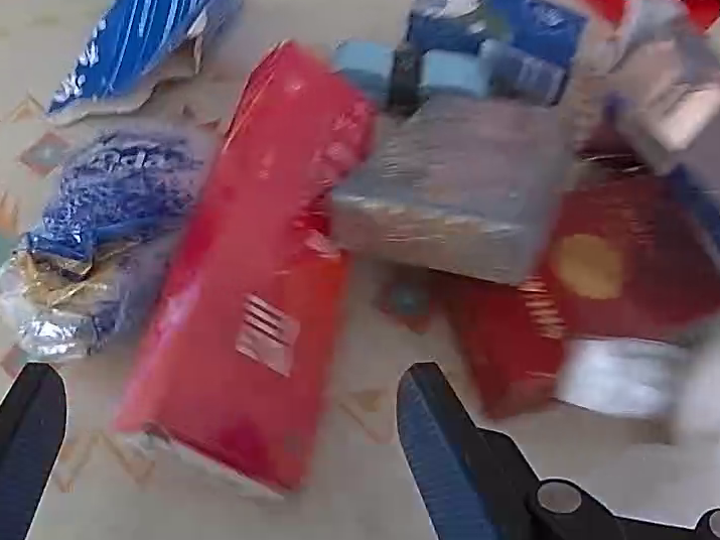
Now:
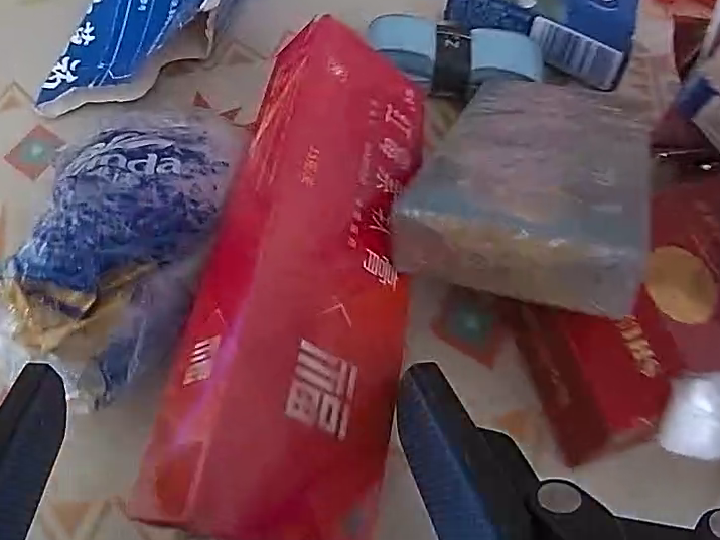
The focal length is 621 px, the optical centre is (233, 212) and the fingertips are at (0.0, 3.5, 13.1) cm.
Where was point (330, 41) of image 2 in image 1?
[292, 63]
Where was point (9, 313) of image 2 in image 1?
[21, 278]
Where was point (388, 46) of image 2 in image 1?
[348, 67]
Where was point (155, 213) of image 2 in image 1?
[141, 198]
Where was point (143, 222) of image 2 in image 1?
[131, 205]
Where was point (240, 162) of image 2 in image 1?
[213, 161]
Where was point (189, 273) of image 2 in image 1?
[168, 248]
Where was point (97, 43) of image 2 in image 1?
[100, 63]
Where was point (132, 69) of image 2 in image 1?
[130, 85]
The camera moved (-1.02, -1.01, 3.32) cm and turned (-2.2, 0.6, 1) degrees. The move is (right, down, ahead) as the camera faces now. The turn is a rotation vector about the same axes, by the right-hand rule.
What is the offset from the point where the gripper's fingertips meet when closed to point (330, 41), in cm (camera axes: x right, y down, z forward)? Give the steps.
Match in image 1: (292, 63)
Lens distortion: small
Corrected for the turn = (292, 63) rotated by (2.2, -0.6, -1) degrees = (283, 37)
Shift in x = 283 − 330 = -47 px
Pixels from centre = 283 − 233 = 50 px
Depth = (focal length × move right − pixels from centre × move ahead) / shift = (621 × (-1.02) − 50 × 3.32) / (-47) = (-633.42 − 166) / (-47) = -799.42 / (-47) = 17.0 cm
Right of the camera ≈ 2.8 cm
Down from the camera ≈ -4.8 cm
Offset = (right, down, depth) − fingertips = (2.8, -4.8, 17.0) − (0.0, 3.5, 13.1) = (2.8, -8.3, 3.9) cm
Would closing now pinch that exact spot? no
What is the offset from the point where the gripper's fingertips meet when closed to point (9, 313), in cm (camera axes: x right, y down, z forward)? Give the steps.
Match in image 1: (21, 278)
Lens distortion: small
Corrected for the turn = (21, 278) rotated by (2.2, -0.6, -1) degrees = (15, 258)
Shift in y = 258 − 313 = -55 px
Pixels from centre = 258 − 212 = 46 px
Depth = (focal length × move down − pixels from centre × move ahead) / shift = (621 × (-1.01) − 46 × 3.32) / (-55) = (-627.21 − 152.72) / (-55) = -779.93 / (-55) = 14.2 cm
Right of the camera ≈ -5.4 cm
Down from the camera ≈ 2.5 cm
Offset = (right, down, depth) − fingertips = (-5.4, 2.5, 14.2) − (0.0, 3.5, 13.1) = (-5.4, -1.0, 1.1) cm
Would closing now pinch that exact spot? no
